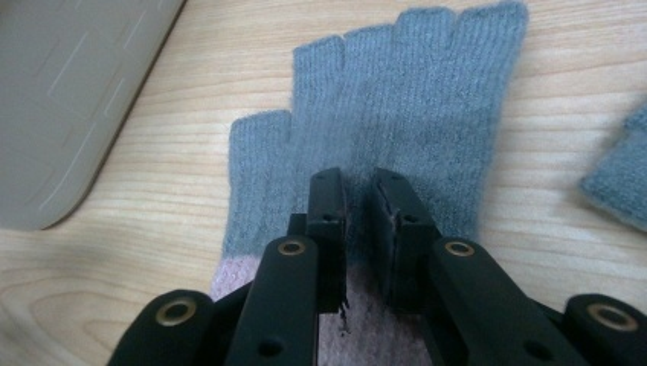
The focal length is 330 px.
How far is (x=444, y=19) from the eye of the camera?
4.37 inches

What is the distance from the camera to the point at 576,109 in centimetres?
10.8

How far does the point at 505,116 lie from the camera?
11.5cm

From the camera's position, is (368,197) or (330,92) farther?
(330,92)

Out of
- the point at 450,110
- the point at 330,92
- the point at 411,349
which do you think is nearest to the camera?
the point at 411,349

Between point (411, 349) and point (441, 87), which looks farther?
point (441, 87)

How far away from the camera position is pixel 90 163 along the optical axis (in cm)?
17.3

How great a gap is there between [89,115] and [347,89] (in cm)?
13.9

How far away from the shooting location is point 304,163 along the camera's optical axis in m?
0.108

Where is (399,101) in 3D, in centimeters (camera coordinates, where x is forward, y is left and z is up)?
(10.3, -2.4, 2.5)

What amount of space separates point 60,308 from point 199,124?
105 millimetres

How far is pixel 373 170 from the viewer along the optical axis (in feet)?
0.320

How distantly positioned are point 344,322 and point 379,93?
0.229ft

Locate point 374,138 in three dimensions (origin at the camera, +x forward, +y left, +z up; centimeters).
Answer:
(10.1, -1.6, 1.4)

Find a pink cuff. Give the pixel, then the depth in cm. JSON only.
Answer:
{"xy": [366, 339], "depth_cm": 7.7}

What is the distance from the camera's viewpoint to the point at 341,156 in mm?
102

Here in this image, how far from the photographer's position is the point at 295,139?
4.65 inches

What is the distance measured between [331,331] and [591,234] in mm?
77
